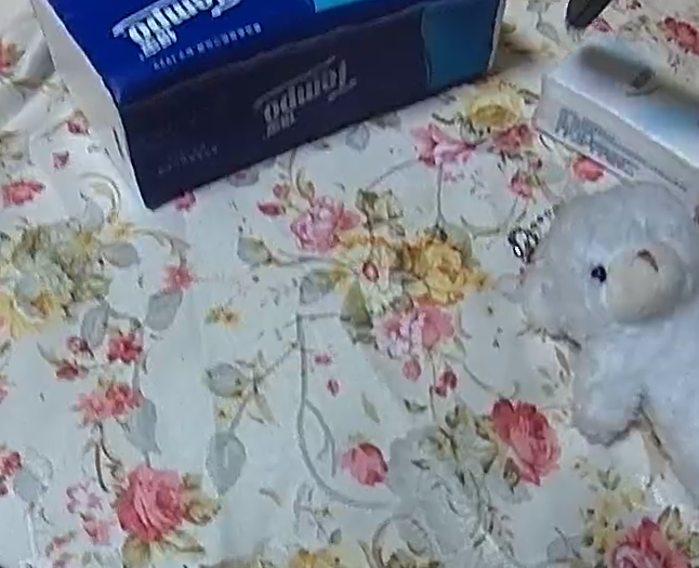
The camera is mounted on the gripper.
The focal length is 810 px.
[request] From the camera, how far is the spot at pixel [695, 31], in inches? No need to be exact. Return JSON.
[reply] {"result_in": 15}
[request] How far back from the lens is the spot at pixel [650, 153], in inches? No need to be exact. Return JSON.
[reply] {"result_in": 11}
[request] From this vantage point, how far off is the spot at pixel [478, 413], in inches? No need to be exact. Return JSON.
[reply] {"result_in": 9}
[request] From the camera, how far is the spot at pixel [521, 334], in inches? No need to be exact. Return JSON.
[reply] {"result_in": 10}
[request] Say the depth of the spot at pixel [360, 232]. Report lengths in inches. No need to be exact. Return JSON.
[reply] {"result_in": 11}
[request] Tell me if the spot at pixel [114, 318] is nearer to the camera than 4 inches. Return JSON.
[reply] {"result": false}
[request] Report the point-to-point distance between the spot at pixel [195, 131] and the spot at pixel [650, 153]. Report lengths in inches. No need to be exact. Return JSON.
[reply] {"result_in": 6}
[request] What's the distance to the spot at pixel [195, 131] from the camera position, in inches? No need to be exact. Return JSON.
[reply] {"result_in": 10}
